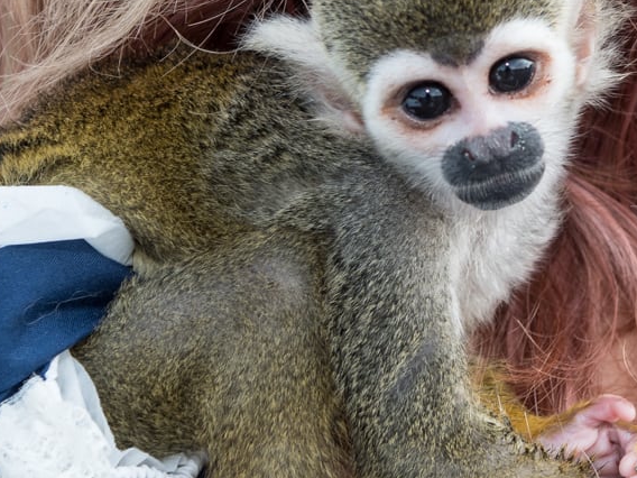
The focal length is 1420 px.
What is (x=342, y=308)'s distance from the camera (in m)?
1.15

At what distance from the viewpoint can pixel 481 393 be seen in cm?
120

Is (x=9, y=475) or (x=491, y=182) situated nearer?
(x=9, y=475)

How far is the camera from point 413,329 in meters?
1.14

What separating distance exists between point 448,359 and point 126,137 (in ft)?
1.03

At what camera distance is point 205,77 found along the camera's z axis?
115cm

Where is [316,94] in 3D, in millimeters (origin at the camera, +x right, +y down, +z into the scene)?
(-1, -118, 1172)

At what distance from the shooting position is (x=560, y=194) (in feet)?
4.07

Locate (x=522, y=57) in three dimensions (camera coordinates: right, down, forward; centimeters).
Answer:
(17, -15, 116)

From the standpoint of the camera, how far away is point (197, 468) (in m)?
1.11

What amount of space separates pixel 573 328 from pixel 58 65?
18.8 inches

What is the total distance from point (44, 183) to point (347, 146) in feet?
0.82

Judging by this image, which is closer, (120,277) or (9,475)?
(9,475)

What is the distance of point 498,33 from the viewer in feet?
3.70

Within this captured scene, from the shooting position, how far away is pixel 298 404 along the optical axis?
113 centimetres

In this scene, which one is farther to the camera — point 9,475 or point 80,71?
point 80,71

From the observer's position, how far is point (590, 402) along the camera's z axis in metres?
1.17

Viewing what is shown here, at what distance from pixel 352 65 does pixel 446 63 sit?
8 cm

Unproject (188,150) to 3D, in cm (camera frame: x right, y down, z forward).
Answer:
(-10, -7, 112)

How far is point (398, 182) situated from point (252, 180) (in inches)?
5.5

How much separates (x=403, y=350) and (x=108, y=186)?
0.87 feet
